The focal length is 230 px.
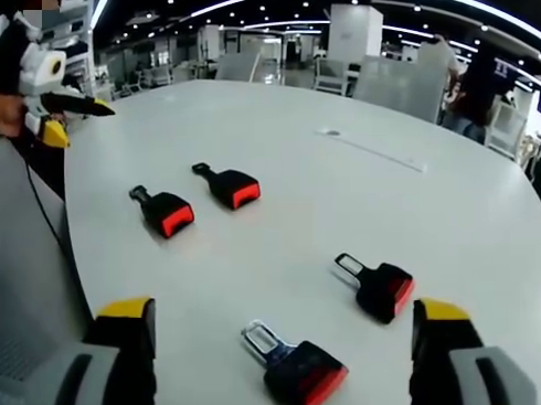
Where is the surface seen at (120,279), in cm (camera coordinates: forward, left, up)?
(21.3, 16.8, -8.7)

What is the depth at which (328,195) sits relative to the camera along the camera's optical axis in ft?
1.144

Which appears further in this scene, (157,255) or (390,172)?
(390,172)

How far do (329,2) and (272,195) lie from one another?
22.584 feet

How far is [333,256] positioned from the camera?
9.92 inches

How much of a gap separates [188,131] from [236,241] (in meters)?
0.432

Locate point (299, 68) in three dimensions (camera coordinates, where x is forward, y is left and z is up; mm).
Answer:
(5823, -819, 3798)

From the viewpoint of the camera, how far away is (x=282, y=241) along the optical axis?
0.893 feet

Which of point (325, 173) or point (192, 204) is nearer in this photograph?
point (192, 204)

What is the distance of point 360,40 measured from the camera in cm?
425.1

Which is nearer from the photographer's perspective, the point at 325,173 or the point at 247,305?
the point at 247,305

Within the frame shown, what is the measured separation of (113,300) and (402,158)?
1.950ft

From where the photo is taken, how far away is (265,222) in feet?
0.979

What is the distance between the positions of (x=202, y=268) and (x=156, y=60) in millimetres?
7138

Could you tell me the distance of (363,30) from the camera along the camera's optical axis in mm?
4073

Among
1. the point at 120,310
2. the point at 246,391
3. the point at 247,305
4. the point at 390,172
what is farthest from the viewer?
the point at 390,172

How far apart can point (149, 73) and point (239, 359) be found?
19.878 ft

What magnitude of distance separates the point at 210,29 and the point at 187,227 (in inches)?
279.48

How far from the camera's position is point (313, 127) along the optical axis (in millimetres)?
616

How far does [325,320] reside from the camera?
0.189 metres

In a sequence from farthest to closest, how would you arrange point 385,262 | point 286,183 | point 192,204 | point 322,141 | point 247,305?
point 322,141 → point 286,183 → point 192,204 → point 385,262 → point 247,305

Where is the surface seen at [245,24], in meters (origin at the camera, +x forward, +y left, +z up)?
(5.887, 0.830, 5.720)

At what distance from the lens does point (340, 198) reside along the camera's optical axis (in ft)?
1.125
